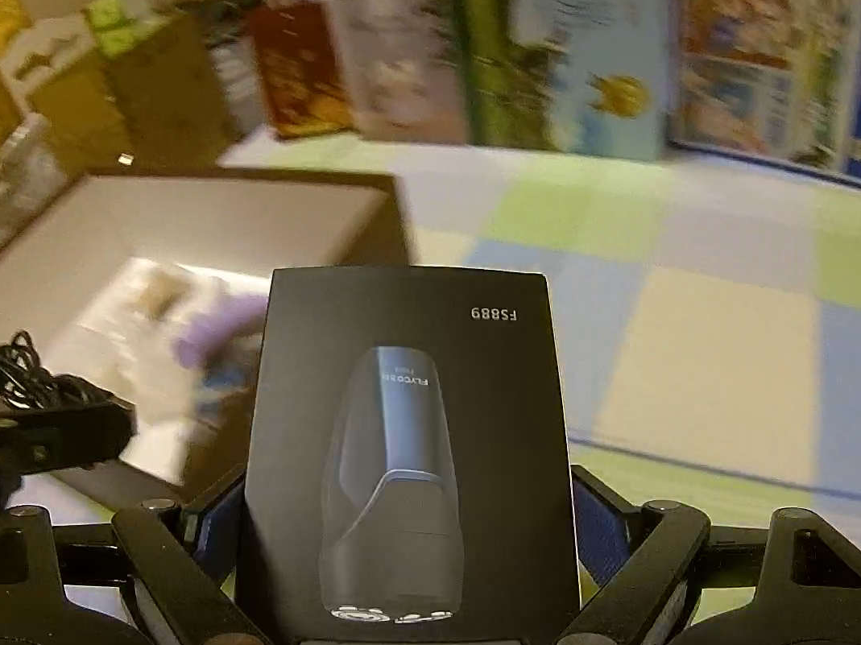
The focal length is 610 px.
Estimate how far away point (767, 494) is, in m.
0.30
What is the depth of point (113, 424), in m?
0.17
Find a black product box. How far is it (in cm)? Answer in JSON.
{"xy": [408, 483], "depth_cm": 12.1}
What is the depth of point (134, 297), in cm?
50.1
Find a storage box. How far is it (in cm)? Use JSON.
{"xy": [391, 14], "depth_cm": 54.0}
